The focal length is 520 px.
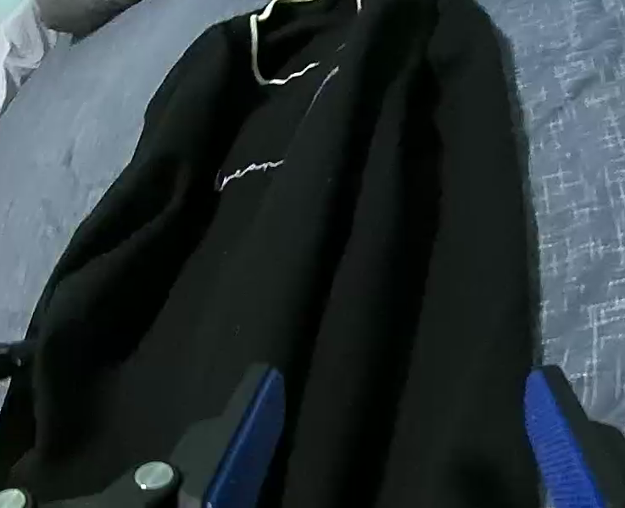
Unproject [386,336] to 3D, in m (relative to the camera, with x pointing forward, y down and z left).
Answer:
(0.203, 0.033, -0.029)

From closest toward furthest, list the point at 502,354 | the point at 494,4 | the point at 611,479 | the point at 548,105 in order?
1. the point at 611,479
2. the point at 502,354
3. the point at 548,105
4. the point at 494,4

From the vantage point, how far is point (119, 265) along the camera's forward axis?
0.954ft

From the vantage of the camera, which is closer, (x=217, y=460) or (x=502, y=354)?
(x=217, y=460)

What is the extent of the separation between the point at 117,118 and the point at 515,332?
53.2 centimetres

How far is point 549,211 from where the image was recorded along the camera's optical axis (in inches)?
8.39

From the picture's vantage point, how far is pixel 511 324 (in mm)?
184

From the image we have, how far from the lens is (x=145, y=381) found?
10.71 inches

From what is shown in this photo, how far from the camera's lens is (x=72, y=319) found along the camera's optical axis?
270mm

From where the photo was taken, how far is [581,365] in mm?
170

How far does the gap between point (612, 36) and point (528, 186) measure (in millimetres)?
120

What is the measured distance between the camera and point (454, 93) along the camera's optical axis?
270 mm

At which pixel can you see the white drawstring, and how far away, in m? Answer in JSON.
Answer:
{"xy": [255, 46], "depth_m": 0.380}

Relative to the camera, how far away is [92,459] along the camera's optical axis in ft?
0.836

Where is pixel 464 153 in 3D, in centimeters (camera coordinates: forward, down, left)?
(24.2, -4.9, -7.3)

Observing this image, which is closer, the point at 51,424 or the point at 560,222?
the point at 560,222

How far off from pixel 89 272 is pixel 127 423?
0.286 feet

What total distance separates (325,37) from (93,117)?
0.388m
